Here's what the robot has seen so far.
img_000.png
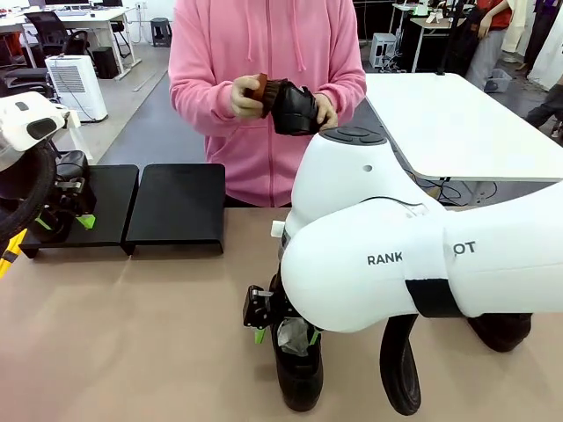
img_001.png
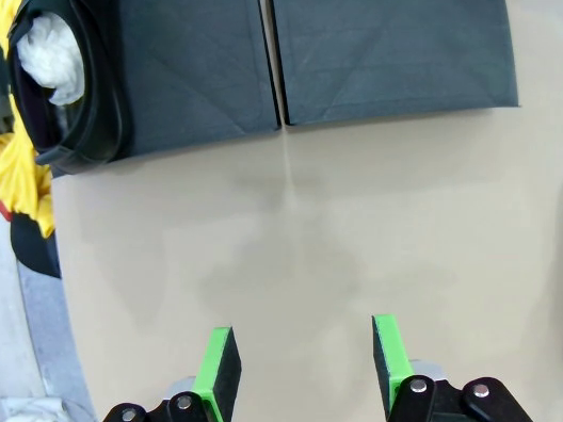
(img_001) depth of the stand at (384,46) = 0.295 m.
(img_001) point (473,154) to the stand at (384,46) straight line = 0.153 m.
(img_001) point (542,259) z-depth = 0.359 m.
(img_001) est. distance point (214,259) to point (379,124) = 0.209 m.
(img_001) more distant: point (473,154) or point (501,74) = Point (473,154).
